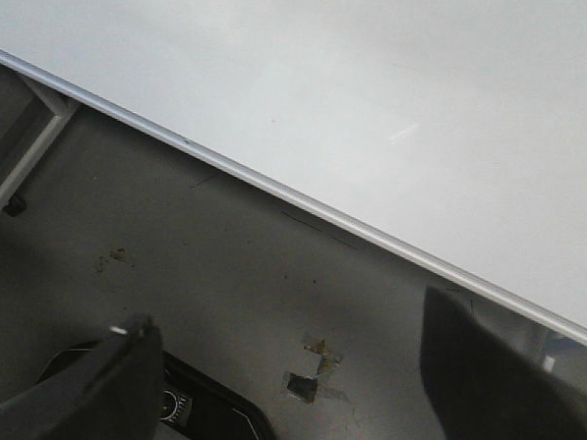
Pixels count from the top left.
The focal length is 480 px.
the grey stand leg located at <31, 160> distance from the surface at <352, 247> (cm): 80
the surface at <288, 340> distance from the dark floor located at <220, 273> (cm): 22
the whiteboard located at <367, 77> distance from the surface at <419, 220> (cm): 14
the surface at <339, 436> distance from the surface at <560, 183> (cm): 83
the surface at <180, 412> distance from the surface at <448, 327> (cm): 89
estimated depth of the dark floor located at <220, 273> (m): 1.14
